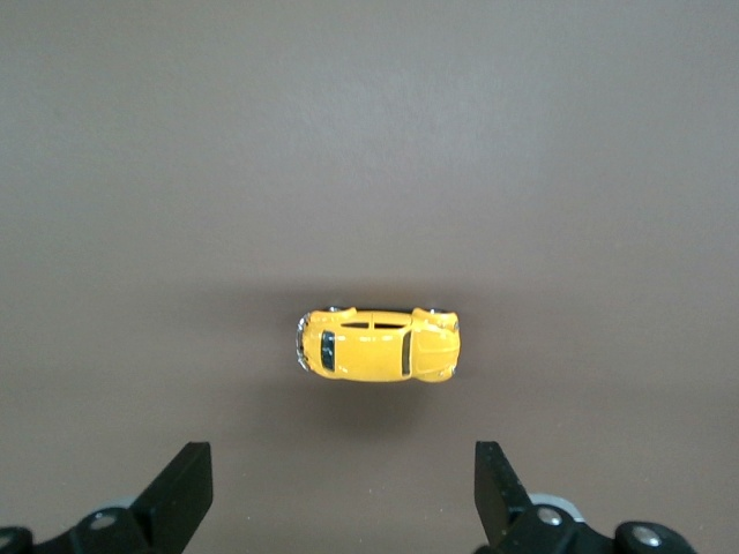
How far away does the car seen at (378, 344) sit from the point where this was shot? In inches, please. 11.0
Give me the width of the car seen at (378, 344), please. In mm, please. 47
